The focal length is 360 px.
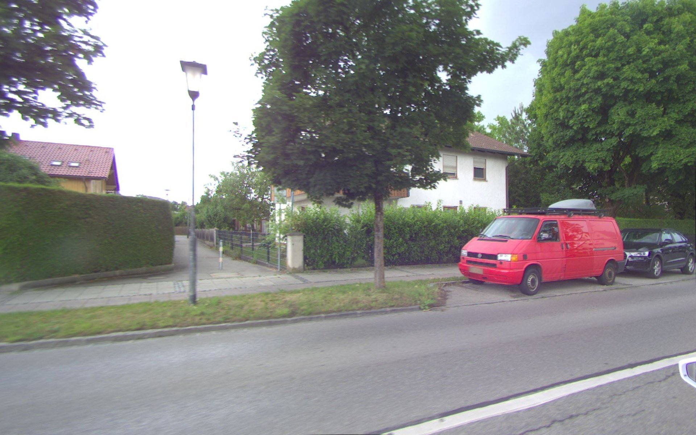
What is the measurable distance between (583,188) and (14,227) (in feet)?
105

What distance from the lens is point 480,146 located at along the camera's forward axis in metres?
19.7

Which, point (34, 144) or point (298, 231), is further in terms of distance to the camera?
point (34, 144)

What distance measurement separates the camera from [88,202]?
912cm

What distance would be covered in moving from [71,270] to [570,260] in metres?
12.6

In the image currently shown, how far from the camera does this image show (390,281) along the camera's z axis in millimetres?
8486

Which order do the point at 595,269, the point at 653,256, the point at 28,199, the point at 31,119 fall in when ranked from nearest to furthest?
the point at 31,119 → the point at 28,199 → the point at 595,269 → the point at 653,256

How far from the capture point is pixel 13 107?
5071 millimetres

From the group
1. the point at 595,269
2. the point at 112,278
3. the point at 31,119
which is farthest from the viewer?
the point at 595,269

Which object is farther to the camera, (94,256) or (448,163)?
(448,163)

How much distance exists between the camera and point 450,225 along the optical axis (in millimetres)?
13863

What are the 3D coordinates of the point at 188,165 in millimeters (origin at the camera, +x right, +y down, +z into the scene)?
(-2895, -947, 6385)

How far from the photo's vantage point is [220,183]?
31883 mm

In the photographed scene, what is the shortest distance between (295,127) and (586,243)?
8289 mm

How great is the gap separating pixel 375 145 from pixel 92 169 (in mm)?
27241

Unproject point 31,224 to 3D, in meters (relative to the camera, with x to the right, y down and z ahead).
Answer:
(-7.06, 0.10, 7.89)

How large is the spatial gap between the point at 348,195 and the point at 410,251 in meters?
6.03

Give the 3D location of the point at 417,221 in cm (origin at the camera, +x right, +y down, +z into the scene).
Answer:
(256, 5, 1362)

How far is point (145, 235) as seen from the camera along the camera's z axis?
10774 millimetres

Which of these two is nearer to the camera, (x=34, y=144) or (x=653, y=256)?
(x=653, y=256)

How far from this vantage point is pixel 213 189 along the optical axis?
3189cm

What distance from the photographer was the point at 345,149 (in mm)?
6457

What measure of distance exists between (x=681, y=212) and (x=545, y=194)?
14.5 meters
